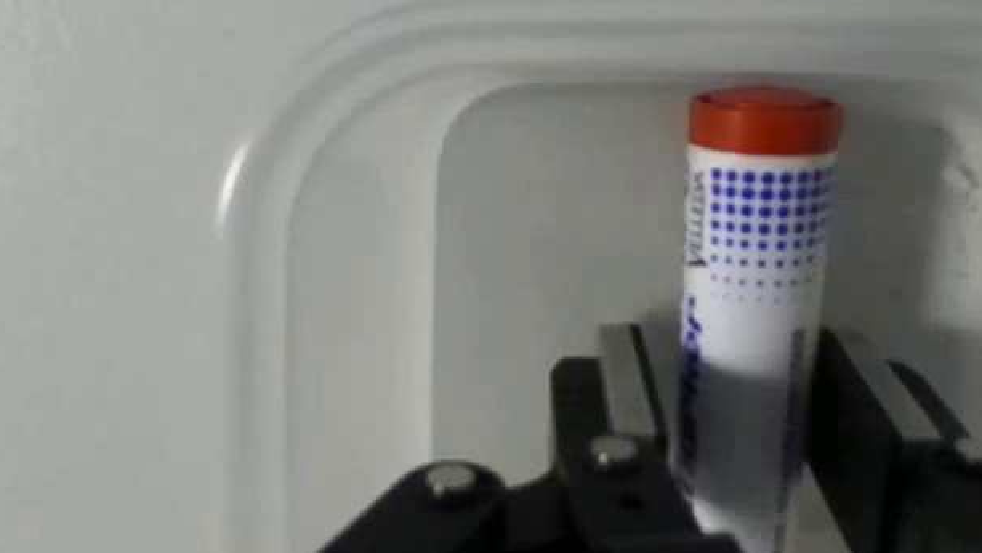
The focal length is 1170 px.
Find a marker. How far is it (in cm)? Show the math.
Position in the image: (761, 127)
Endpoints: (682, 330), (814, 345)
Span in pixels = √((814 − 682)² + (345 − 330)²) = 133 px
Actual span ≈ 1.8 cm
Distance = focal length × actual span / span in pixels = 1170 × 1.8 / 133 = 15.8 cm
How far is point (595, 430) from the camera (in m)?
0.139
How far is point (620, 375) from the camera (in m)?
0.155
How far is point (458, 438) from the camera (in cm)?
19.1
